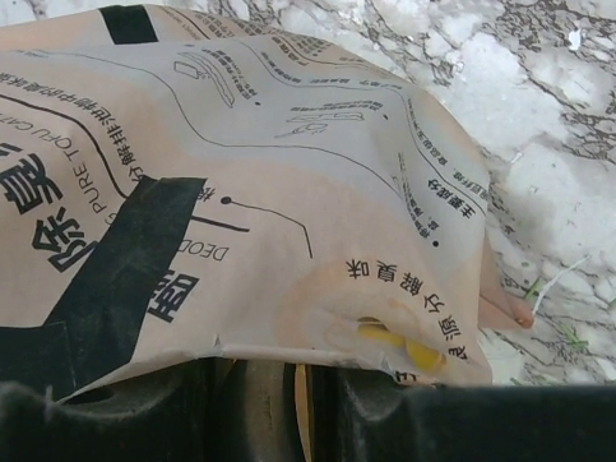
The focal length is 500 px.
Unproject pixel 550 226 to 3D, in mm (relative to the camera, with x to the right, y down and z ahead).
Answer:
(115, -2, 240)

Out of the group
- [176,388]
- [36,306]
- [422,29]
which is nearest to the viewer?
[176,388]

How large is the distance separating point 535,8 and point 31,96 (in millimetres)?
215

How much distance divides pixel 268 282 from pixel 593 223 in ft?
0.641

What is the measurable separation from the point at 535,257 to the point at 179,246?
19.5 cm

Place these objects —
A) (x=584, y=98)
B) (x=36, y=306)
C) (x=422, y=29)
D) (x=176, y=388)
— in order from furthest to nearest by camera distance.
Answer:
(x=422, y=29)
(x=584, y=98)
(x=36, y=306)
(x=176, y=388)

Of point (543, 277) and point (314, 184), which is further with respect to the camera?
point (543, 277)

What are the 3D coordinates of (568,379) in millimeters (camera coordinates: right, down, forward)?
(126, 72, 245)

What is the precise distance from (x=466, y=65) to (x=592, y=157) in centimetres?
7.2

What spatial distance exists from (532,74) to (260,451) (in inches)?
8.62

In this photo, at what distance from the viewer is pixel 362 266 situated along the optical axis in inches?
4.30

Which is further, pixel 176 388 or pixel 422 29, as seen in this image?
pixel 422 29

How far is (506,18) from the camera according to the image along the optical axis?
237 mm

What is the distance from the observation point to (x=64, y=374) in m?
0.087

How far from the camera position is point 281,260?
10.1 cm

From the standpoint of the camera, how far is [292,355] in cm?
8.9

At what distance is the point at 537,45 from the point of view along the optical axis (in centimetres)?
23.3

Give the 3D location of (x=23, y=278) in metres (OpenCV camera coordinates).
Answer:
(-0.058, 0.010, 0.100)

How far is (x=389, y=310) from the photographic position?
108mm

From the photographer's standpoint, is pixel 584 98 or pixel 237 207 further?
pixel 584 98

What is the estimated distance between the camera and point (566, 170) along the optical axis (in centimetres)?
23.5

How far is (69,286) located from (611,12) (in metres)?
0.243

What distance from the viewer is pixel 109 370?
0.086 m
